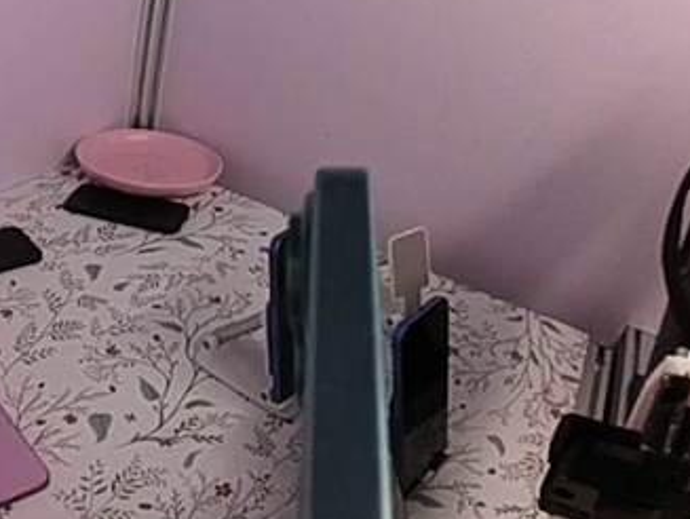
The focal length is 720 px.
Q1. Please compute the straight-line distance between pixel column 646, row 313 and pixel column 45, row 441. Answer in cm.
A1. 68.7cm

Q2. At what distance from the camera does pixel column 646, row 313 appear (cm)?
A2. 83.7cm

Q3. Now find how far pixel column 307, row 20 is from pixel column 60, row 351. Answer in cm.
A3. 51.2cm

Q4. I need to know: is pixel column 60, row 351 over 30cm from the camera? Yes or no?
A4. Yes

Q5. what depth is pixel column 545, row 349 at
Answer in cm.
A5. 78.8cm

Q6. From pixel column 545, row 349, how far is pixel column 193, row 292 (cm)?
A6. 39.2cm

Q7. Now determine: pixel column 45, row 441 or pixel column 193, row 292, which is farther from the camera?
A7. Pixel column 193, row 292

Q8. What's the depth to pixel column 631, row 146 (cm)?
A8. 77.0cm

